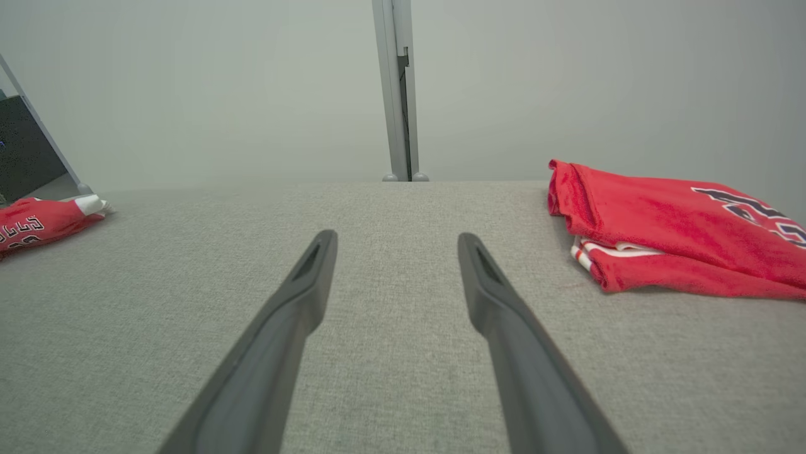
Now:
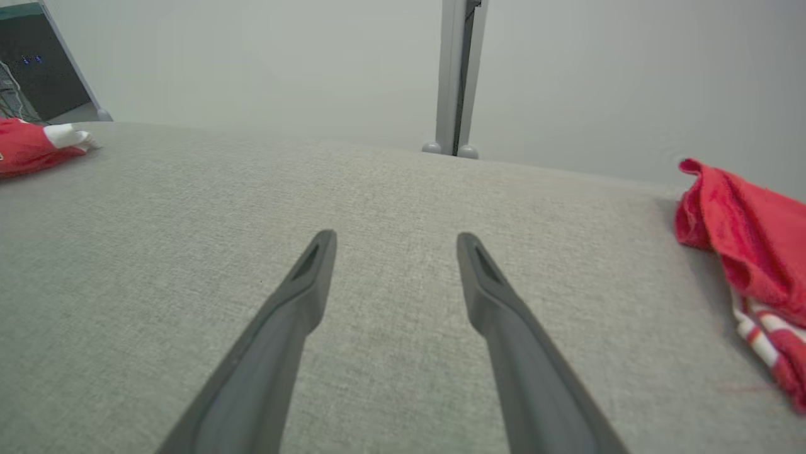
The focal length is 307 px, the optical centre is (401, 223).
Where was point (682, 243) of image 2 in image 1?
[551, 214]
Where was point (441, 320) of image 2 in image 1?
[394, 278]
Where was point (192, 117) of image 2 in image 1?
[173, 179]
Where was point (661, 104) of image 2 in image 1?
[559, 120]
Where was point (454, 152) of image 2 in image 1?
[410, 179]
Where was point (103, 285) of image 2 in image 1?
[163, 298]
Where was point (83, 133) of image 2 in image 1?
[103, 202]
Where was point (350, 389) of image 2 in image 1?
[342, 320]
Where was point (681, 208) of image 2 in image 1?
[549, 192]
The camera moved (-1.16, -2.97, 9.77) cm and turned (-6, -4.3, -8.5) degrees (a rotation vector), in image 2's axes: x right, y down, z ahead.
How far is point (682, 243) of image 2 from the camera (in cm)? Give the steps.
Match in image 1: (551, 214)
Lens distortion: too large to triangulate
Depth by eye ≈ 20.1 cm
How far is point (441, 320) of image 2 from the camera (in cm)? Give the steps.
Match in image 1: (394, 278)
Lens distortion: small
With the camera's turn undone = (394, 278) rotated by (6, 4.3, 8.5) degrees = (411, 246)
Disparity in y = 246 - 320 = -74 px
Pixels from centre = 246 - 223 = 23 px
Depth = (focal length × move down - pixels from centre × move ahead) / disparity = (307 × (-2.97) - 23 × 9.77) / (-74) = (-911.79 - 224.71) / (-74) = -1136.5 / (-74) = 15.4 cm
